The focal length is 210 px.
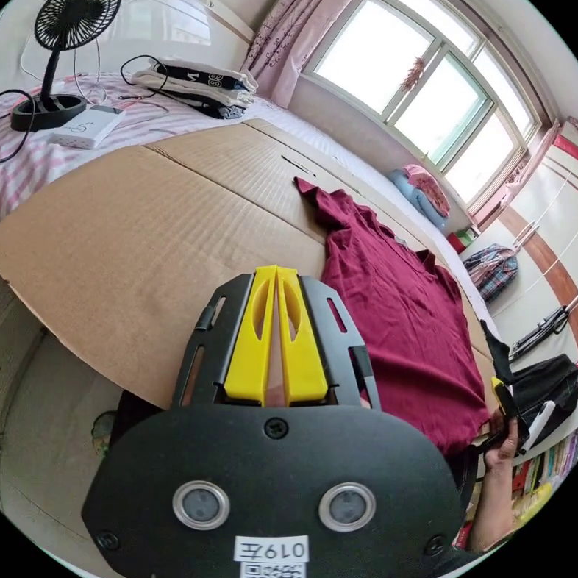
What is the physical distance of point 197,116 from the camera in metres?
0.532

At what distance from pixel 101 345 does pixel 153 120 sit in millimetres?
615

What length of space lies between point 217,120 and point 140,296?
32.24 inches

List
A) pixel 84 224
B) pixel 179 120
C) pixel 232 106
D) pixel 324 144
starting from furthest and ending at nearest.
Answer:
pixel 324 144 → pixel 232 106 → pixel 179 120 → pixel 84 224

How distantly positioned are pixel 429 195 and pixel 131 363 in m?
2.798

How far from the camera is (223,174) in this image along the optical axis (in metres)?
0.356

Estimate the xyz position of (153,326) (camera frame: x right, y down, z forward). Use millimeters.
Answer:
(-119, 36, 159)

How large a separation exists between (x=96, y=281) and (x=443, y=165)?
3.860 m

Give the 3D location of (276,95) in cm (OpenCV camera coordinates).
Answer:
(-7.6, -210.5, 164.9)

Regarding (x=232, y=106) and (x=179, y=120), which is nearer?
(x=179, y=120)

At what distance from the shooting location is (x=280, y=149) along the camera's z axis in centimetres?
65.1

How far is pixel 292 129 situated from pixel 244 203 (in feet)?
4.163

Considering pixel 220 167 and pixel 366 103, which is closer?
pixel 220 167

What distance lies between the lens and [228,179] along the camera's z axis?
0.355 meters

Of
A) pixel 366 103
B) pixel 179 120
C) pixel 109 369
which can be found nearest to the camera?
pixel 109 369

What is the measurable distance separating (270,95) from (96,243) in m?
2.631

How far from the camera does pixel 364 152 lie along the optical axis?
220.4 centimetres

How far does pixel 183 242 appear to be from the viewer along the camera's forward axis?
0.224 metres

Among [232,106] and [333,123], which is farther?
[333,123]

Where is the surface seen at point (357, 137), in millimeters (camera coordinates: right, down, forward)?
(905, -1831, 2081)

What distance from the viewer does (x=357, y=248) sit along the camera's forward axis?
42.3 centimetres

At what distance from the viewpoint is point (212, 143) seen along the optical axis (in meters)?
0.427

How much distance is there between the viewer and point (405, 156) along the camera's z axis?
214.6 centimetres
